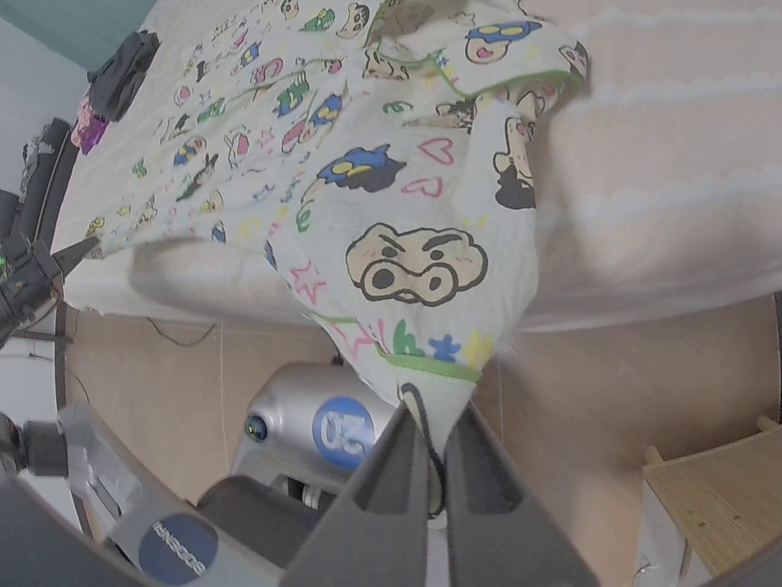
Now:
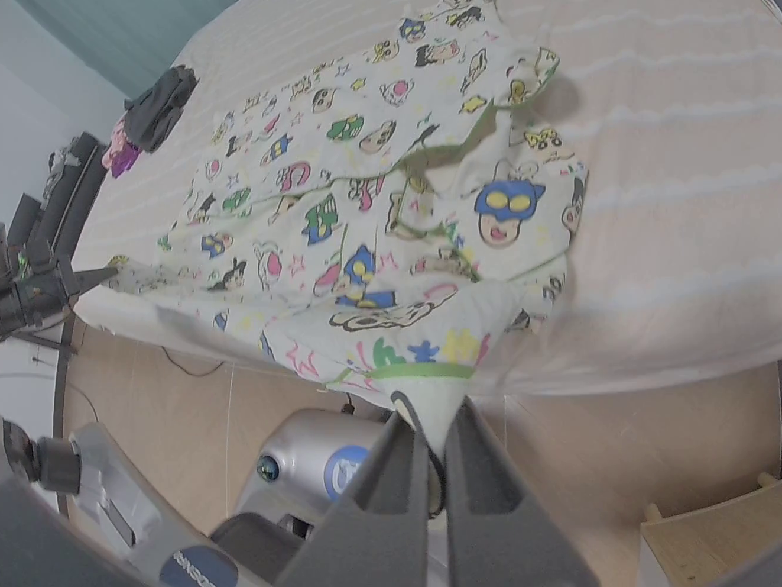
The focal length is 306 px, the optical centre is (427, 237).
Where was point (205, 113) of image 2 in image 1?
[169, 67]
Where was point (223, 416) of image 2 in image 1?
[216, 383]
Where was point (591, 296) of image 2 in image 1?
[590, 204]
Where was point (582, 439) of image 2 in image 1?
[578, 381]
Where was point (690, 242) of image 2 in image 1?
[696, 145]
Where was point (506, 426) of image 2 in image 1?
[499, 370]
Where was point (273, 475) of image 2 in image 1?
[261, 434]
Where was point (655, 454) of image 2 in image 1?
[652, 395]
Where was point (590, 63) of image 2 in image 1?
out of view
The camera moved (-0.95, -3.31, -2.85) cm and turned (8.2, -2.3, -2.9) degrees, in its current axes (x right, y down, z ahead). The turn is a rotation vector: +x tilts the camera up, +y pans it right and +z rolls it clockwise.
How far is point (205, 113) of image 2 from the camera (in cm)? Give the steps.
In image 1: (169, 67)
Lens distortion: too large to triangulate
Depth ≈ 57.4 cm
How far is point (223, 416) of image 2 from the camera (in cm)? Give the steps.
In image 1: (216, 383)
Lens distortion: too large to triangulate
Depth ≈ 74.3 cm
